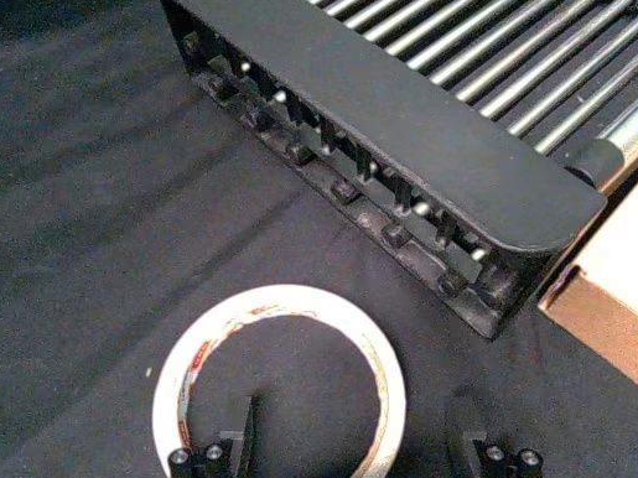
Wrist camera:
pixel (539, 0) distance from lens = 0.275 meters
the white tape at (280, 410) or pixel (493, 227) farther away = the white tape at (280, 410)
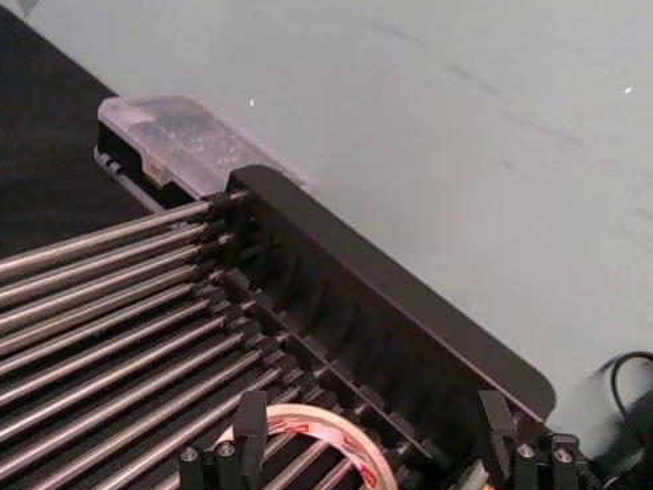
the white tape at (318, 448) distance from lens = 0.268 meters
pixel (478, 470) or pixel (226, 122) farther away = pixel (226, 122)
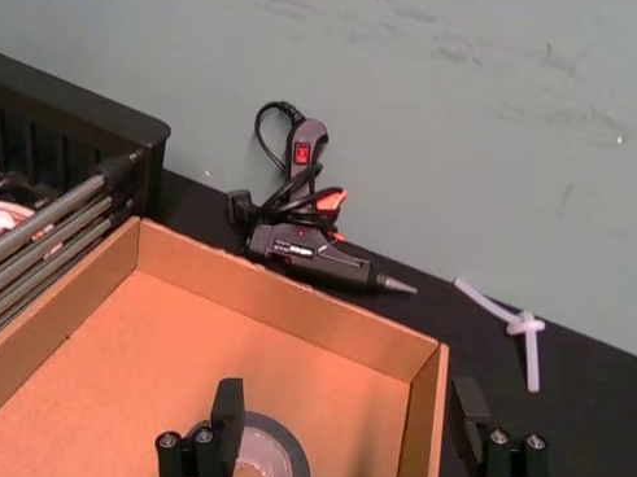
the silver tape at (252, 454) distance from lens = 0.243 meters
